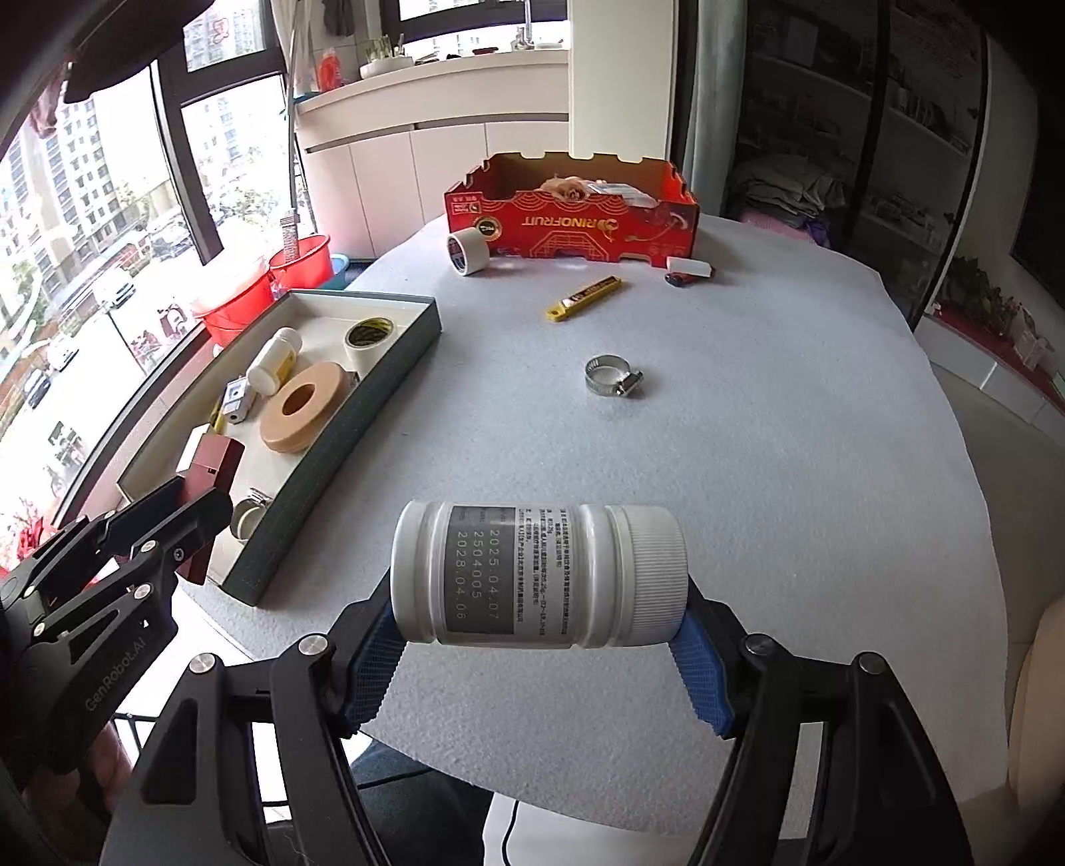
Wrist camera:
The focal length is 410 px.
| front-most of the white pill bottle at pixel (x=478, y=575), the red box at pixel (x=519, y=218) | white pill bottle |
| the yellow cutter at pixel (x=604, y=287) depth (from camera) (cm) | 39.2 |
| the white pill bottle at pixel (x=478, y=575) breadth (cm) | 3.5 |
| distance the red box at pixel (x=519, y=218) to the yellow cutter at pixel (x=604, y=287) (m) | 0.134 |
